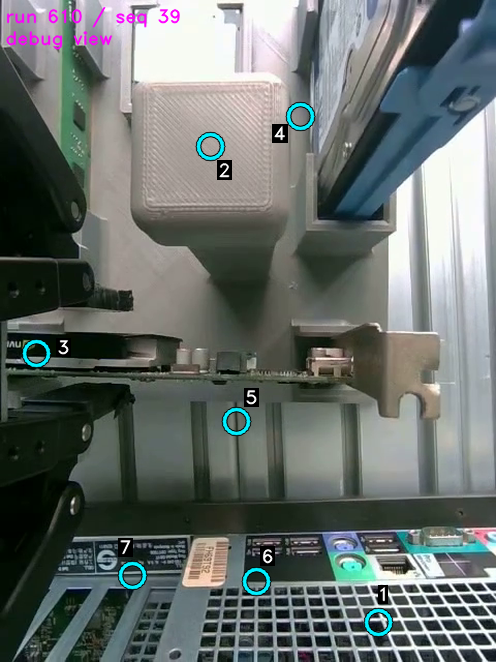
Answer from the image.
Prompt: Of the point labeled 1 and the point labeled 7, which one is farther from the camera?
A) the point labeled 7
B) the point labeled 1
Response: A

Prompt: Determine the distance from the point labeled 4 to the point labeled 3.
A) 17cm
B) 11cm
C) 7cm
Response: A

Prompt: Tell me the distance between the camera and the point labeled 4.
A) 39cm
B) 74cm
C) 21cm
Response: C

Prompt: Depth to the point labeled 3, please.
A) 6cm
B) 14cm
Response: B

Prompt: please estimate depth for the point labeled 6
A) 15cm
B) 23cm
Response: A

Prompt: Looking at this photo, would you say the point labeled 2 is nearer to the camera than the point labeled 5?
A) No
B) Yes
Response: B

